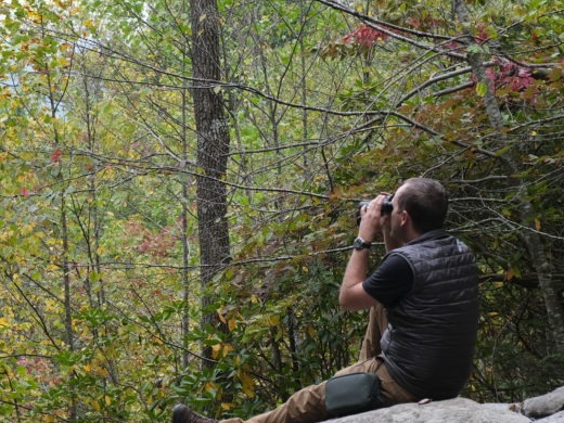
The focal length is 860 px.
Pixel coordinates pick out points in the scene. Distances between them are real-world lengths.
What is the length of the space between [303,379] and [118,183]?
206 centimetres

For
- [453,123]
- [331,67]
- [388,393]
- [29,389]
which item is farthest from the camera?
[331,67]

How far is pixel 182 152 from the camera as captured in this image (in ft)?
28.1

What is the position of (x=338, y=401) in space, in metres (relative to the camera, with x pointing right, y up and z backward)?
(0.28, -0.95, -4.39)

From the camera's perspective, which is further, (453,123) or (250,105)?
(250,105)

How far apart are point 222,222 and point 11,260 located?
2024mm

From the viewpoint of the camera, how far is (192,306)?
23.0 feet

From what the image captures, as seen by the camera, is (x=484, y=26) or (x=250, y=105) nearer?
(x=484, y=26)

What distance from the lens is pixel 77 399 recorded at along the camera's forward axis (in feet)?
24.1

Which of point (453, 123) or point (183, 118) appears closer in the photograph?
point (453, 123)

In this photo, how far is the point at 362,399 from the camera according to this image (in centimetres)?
434

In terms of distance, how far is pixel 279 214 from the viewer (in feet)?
21.1

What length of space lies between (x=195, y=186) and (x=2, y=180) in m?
1.83

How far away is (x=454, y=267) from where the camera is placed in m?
4.28

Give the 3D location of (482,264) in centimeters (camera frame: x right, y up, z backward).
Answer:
(152, -40, -672)

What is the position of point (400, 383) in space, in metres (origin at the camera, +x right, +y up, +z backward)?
(0.58, -0.85, -4.33)

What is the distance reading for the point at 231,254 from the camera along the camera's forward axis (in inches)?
290

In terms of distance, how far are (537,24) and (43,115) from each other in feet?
15.2

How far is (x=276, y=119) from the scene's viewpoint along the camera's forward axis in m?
8.38

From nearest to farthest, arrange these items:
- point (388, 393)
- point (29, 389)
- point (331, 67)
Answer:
1. point (388, 393)
2. point (29, 389)
3. point (331, 67)

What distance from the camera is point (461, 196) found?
6.25 m

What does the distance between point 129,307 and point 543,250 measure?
399cm

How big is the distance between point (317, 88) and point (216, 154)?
186cm
